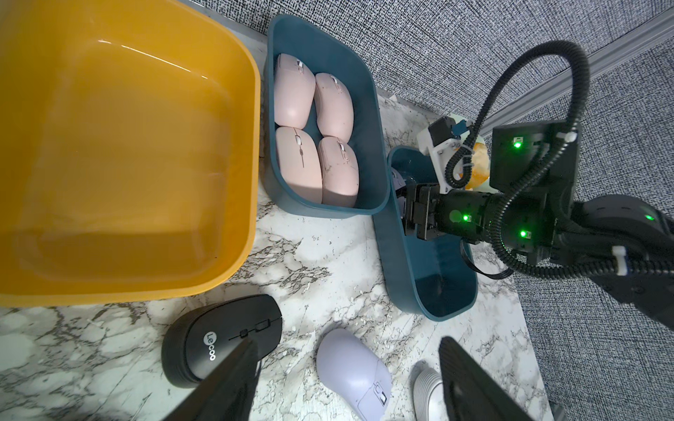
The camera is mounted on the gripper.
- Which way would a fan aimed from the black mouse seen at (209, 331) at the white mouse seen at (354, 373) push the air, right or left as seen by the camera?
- right
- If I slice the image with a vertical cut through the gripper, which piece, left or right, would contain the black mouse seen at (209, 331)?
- left
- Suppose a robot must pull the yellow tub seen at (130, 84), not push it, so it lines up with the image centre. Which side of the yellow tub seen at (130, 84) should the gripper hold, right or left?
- right
